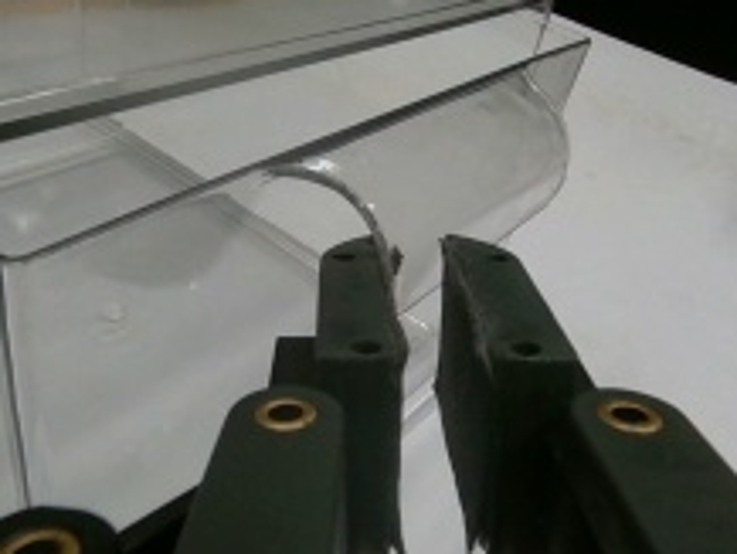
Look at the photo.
3D dist the surface at column 185, row 76 to the surface at column 361, row 378 (cm)	4
the surface at column 361, row 378 depth (from camera) (cm)	8
depth of the surface at column 538, row 501 (cm)	8
